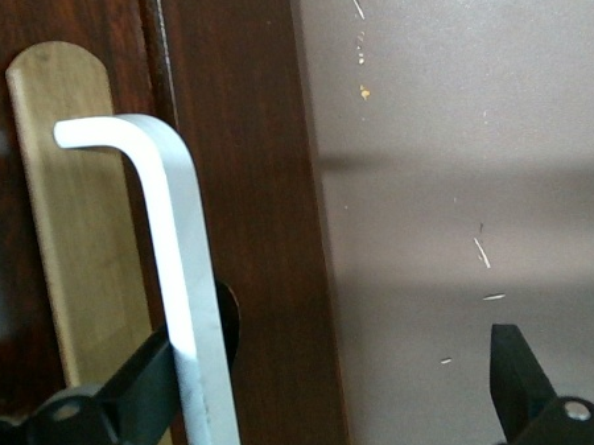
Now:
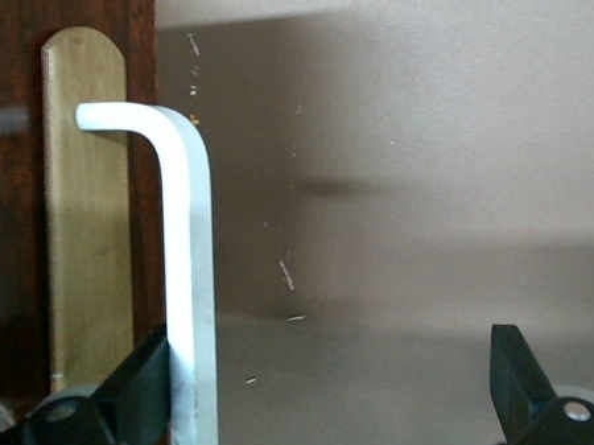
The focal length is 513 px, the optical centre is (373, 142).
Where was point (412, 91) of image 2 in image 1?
out of view
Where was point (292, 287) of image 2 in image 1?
[489, 265]
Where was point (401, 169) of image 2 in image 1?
out of view
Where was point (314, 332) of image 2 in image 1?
[517, 310]
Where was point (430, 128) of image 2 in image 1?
out of view
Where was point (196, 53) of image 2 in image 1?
[361, 17]
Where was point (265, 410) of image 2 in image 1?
[464, 389]
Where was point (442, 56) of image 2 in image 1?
out of view
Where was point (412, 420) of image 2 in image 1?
out of view
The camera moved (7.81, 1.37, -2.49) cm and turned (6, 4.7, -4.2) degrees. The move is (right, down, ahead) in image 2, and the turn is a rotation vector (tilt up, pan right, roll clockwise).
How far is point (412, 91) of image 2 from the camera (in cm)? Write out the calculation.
Match in image 1: out of view, so can't triangulate
Depth ~ 26.8 cm
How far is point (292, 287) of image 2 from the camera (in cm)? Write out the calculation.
Match in image 1: (489, 265)
Lens distortion: small
Without the rotation = (489, 265) rotated by (-6, -4.7, 4.2) degrees = (437, 328)
Disparity in x = 437 - 292 = 145 px
Pixels from centre = 437 - 373 = 64 px
Depth = (focal length * move right - pixels from centre * move ahead) / disparity = (513 * 7.81 - 64 * (-2.49)) / 145 = (4006.53 - (-159.36)) / 145 = 4165.89 / 145 = 28.7 cm
